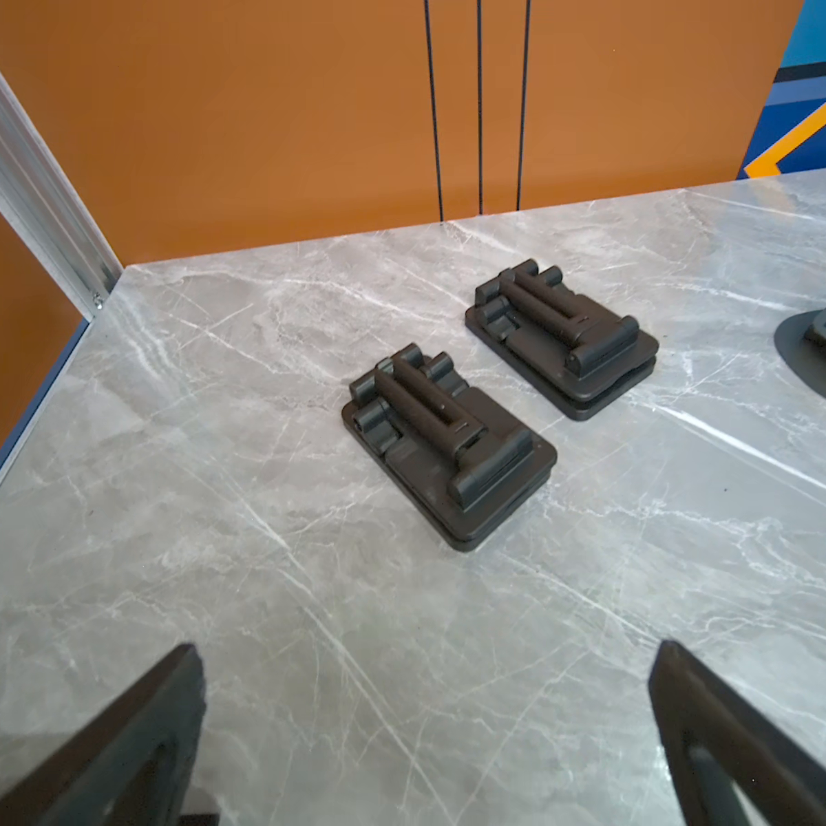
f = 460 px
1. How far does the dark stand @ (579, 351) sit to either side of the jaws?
8.4 cm to the right.
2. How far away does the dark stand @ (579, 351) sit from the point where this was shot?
25.9 cm.
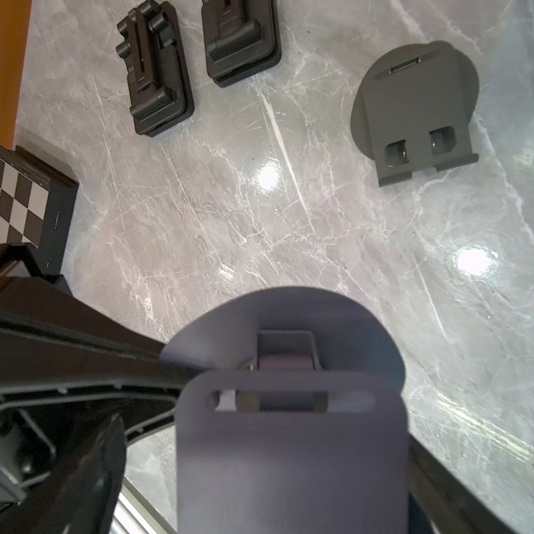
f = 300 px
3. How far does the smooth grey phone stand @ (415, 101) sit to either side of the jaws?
11.5 cm to the right.
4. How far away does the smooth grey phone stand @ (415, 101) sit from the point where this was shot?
21.2 cm.
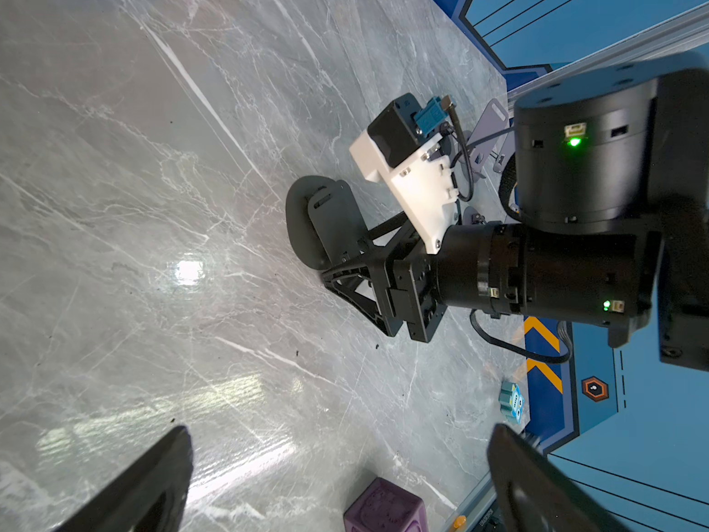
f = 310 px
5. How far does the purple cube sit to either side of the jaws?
3.8 cm to the right.
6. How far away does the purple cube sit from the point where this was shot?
27.2 cm.
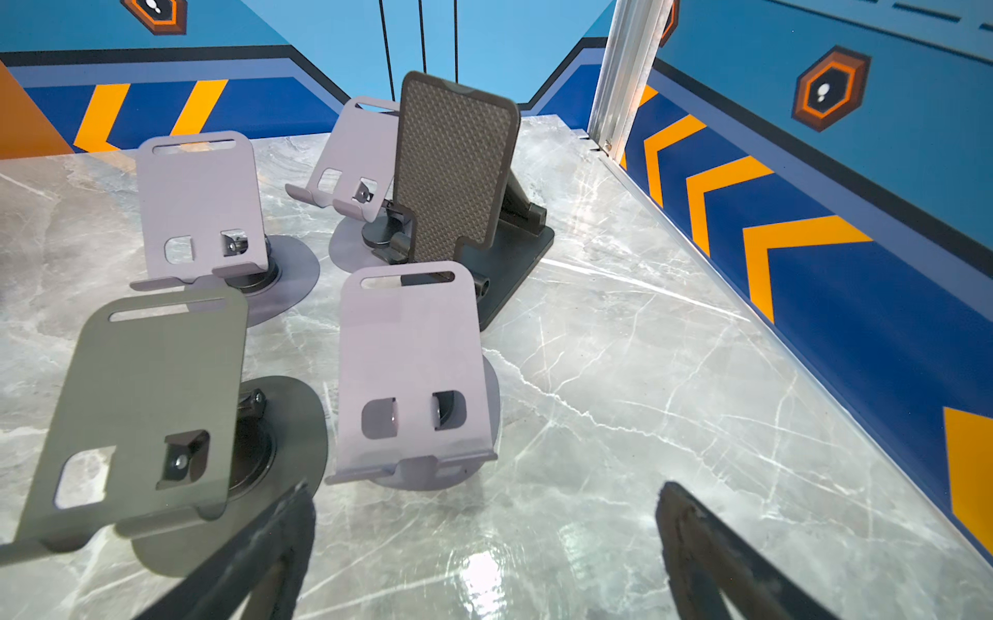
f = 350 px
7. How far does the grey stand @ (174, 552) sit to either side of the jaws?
13.2 cm to the left.
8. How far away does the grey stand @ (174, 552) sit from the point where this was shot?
14.6 cm.
